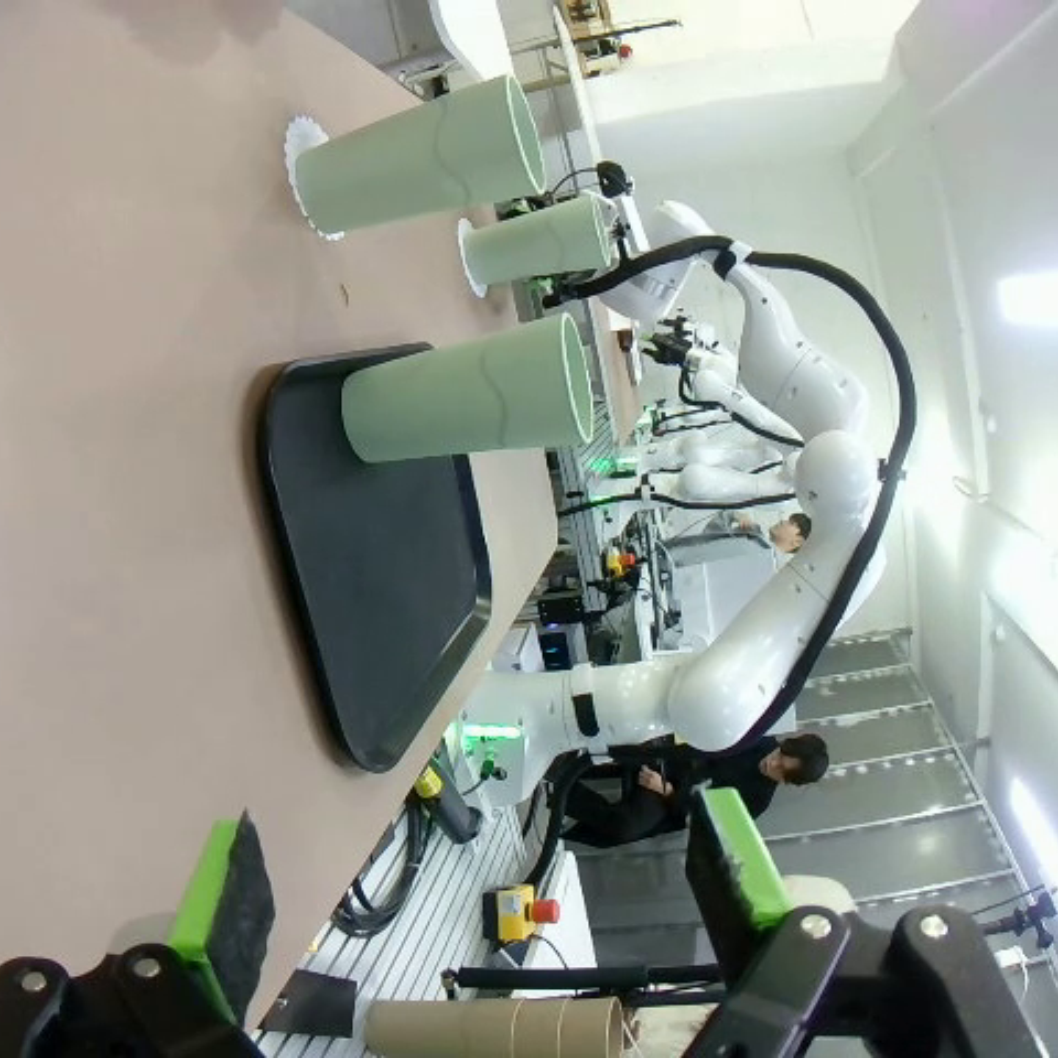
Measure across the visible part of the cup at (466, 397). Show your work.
Physical size ≈ 6.8 cm
Edges: (456, 348), (477, 451)
Apparent size = sqrt((477 - 456)^2 + (451 - 348)^2) = 105 px
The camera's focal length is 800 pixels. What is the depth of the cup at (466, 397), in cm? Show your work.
Distance from the camera = focal length * physical size / apparent size = 800 * 6.8 / 105 = 51.8 cm
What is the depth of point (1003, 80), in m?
2.308
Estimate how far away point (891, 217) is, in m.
4.129
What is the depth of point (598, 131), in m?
3.817
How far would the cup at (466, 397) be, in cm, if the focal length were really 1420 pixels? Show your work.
Distance from the camera = focal length * physical size / apparent size = 1420 * 6.8 / 105 = 92.0 cm
